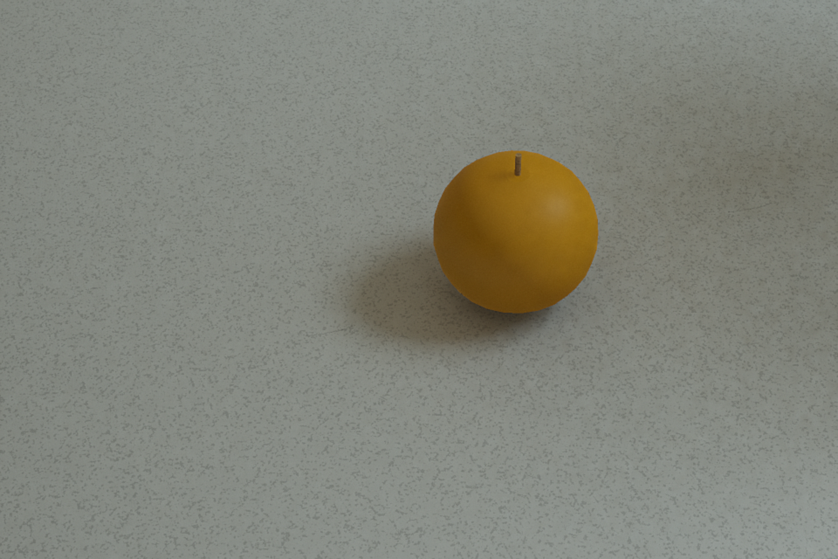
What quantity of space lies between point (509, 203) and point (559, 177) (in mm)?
27

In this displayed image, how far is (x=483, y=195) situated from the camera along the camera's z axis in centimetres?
62.1

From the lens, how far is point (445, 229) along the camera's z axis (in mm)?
630

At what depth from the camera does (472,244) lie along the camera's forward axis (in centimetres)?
62.0

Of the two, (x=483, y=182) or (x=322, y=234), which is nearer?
(x=483, y=182)

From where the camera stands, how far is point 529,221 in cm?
61.4

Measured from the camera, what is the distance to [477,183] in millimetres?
626

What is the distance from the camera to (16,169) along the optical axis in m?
0.73

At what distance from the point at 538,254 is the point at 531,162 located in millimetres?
42

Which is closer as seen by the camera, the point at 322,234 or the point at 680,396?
the point at 680,396

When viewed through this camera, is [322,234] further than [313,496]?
Yes

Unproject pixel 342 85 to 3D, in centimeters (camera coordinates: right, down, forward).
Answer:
(-3.9, -9.8, 77.5)

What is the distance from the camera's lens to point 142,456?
23.85 inches

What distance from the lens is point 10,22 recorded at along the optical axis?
0.82 metres

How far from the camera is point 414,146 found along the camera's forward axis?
2.426 ft

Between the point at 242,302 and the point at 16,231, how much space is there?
4.62 inches

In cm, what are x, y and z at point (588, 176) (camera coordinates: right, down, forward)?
(8.0, -4.8, 72.2)

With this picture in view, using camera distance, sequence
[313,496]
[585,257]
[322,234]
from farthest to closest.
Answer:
1. [322,234]
2. [585,257]
3. [313,496]

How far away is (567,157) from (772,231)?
0.340ft

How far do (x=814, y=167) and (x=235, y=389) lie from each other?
296mm

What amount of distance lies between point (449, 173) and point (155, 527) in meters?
0.23

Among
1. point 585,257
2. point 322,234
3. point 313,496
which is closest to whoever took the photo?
point 313,496

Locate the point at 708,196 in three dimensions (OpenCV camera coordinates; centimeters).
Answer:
(13.4, -3.8, 71.0)
